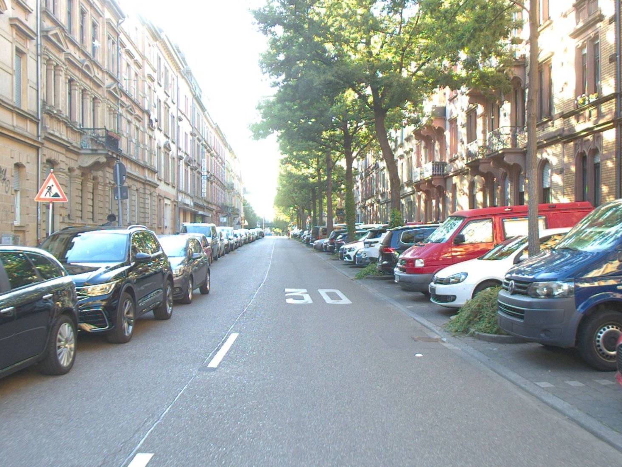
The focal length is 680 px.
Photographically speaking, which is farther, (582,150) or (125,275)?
(582,150)

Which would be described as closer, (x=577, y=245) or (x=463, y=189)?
(x=577, y=245)

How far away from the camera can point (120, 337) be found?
9705 millimetres

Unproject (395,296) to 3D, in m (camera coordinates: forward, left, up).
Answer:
(16.71, -2.07, -1.47)

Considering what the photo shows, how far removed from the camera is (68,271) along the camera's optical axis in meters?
8.20

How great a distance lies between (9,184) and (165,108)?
32.8m

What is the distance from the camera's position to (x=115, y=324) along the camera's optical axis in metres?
9.31

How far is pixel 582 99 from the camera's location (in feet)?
80.2

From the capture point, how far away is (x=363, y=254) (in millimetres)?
25842

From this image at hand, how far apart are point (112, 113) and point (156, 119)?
1438 cm

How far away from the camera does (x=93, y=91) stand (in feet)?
108

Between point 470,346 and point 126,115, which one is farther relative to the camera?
point 126,115

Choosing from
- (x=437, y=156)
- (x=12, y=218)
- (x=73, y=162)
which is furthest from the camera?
(x=437, y=156)

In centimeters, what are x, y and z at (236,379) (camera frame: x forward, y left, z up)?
(733, 80, -149)

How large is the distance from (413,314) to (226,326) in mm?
3846

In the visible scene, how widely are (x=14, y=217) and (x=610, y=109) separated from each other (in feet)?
66.3

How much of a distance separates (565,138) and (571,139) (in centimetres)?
24

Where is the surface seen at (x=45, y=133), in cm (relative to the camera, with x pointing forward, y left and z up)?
(2563, 999, 355)

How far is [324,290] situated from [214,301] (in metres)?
4.18

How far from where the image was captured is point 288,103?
24.0 meters

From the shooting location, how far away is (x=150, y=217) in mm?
47672

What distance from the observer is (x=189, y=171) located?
221ft

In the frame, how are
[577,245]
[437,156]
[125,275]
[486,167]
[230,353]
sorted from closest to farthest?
[577,245], [230,353], [125,275], [486,167], [437,156]
